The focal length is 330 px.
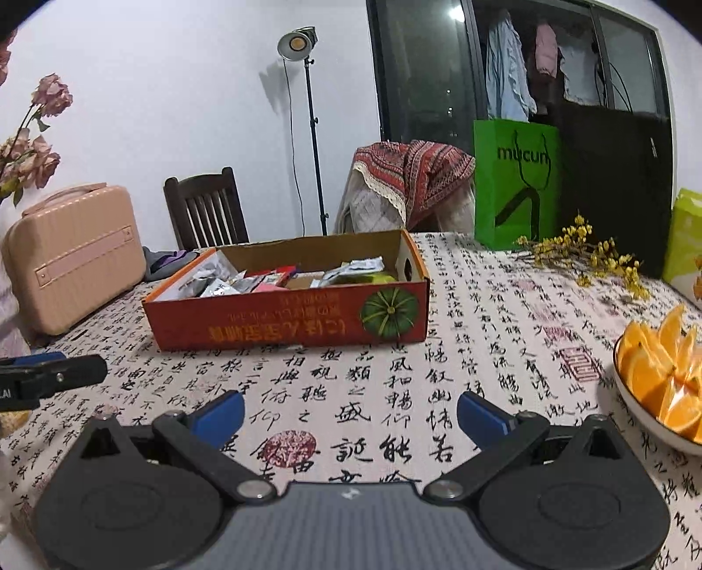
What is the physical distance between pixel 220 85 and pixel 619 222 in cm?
150.5

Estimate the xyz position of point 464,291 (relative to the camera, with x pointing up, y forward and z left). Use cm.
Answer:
(3.5, 44.1, -15.9)

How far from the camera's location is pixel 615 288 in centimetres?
41.3

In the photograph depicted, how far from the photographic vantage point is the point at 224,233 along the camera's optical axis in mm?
1198

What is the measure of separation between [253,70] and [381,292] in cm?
173.4

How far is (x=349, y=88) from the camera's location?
1.59 metres

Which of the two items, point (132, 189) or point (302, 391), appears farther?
point (132, 189)

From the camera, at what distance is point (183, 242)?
96.5cm

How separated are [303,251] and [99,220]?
17.09 inches

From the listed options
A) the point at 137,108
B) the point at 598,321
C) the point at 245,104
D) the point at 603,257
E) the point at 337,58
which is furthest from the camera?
the point at 337,58

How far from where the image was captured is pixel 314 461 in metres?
0.21

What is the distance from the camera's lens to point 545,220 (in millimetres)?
578

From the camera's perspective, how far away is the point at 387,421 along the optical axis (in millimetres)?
244

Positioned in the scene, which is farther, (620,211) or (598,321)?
(620,211)

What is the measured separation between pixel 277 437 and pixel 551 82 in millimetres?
3262

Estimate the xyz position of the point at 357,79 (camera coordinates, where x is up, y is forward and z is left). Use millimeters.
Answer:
(1423, 1582, -34)

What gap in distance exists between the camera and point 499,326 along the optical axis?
352mm

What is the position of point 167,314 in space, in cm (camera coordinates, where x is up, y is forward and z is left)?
(0.2, 33.3, 21.2)

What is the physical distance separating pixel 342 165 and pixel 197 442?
75.99 inches

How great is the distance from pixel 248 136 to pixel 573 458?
67.54 inches

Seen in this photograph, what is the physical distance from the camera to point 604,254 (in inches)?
18.74

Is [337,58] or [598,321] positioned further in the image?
[337,58]

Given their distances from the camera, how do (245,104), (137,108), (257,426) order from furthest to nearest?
(245,104) > (137,108) > (257,426)
